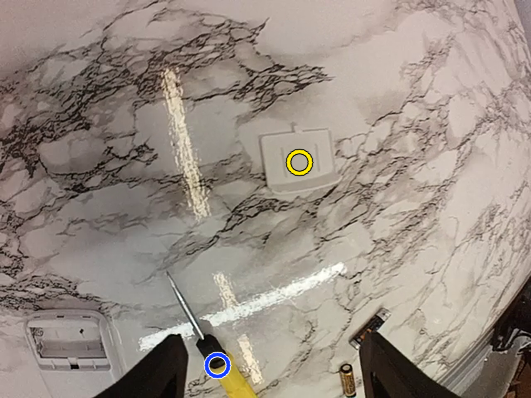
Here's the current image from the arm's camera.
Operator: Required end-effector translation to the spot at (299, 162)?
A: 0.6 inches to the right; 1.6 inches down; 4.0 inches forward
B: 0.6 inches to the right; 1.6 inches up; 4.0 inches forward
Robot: B: 0.6 inches to the right; 1.6 inches up; 4.0 inches forward
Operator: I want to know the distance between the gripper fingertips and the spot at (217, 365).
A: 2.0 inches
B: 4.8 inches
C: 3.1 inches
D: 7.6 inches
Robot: C: 3.1 inches
